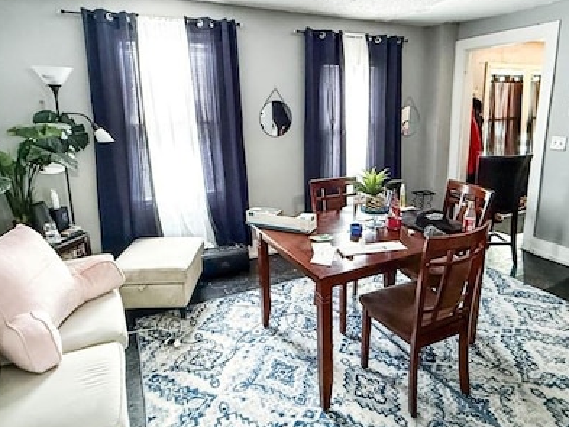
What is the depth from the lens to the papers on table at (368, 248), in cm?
196.0
